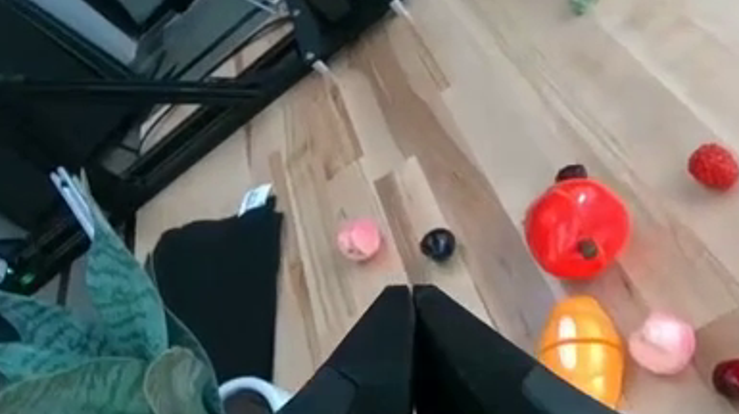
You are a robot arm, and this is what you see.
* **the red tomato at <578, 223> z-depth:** 36.0 centimeters.
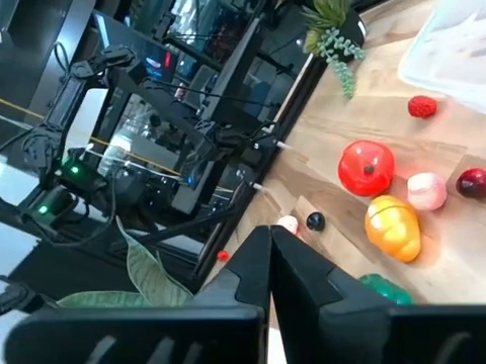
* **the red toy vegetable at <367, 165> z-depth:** 33.8 centimeters.
